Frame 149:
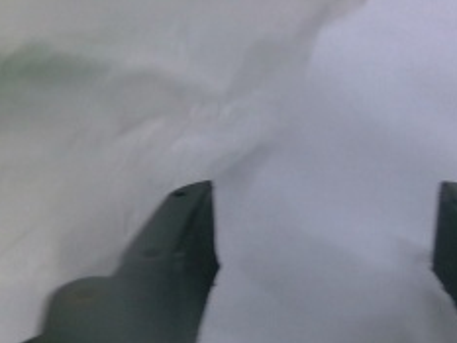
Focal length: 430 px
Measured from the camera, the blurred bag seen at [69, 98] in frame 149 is 17 cm away.
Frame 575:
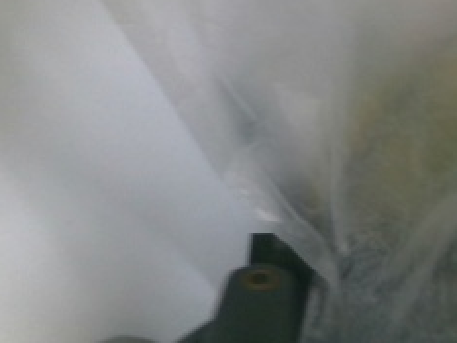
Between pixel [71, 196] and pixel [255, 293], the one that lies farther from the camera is pixel [71, 196].
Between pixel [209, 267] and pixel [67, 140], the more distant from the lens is pixel [67, 140].
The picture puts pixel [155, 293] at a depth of 11 cm.
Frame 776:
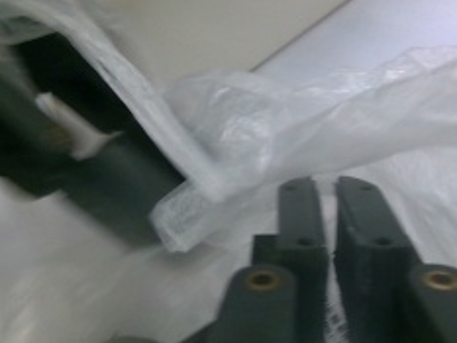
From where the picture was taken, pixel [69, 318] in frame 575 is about 11 cm away.
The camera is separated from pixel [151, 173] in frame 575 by 13 cm.
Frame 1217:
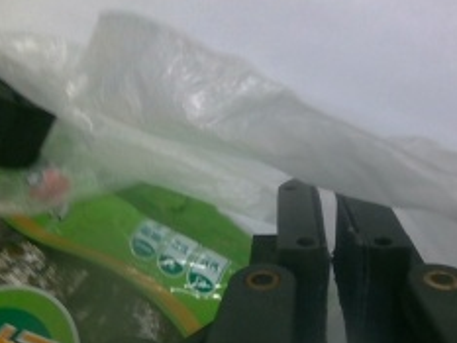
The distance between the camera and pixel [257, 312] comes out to 6 cm.
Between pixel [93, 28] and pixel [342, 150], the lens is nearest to pixel [342, 150].
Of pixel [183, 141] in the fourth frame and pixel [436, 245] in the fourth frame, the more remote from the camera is pixel [183, 141] in the fourth frame.
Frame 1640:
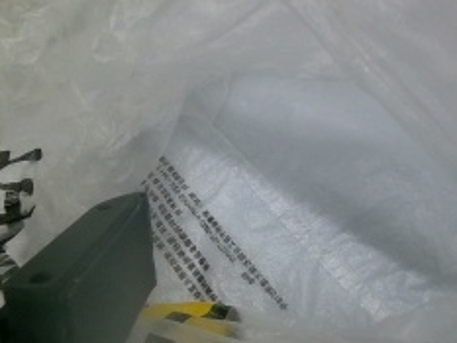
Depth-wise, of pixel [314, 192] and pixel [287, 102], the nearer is pixel [314, 192].
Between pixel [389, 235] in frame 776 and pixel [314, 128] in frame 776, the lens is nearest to pixel [389, 235] in frame 776.
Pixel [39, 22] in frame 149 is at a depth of 20 cm.
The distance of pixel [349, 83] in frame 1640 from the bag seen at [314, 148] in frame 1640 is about 5 cm.
